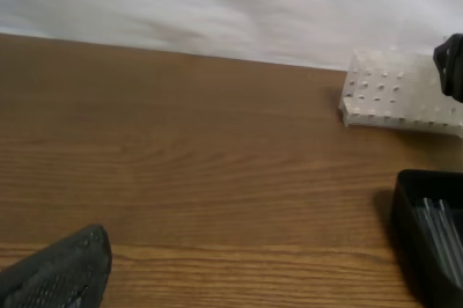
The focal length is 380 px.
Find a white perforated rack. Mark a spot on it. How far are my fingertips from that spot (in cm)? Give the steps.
Where the fingertips would meet: pixel (290, 249), depth: about 9.6 cm
White perforated rack: pixel (394, 99), depth: about 49.5 cm
Ahead = object depth - fingertip depth = 49.5 - 9.6 = 39.9 cm
Right of the fingertips: about 13.8 cm
Down from the fingertips: about -5.2 cm
Distance = sqrt(ahead^2 + right^2 + down^2) = sqrt(39.9^2 + 13.8^2 + (-5.2)^2) = 42.5 cm
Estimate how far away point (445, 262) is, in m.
0.322
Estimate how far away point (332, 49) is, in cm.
64.6
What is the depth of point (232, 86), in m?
0.555
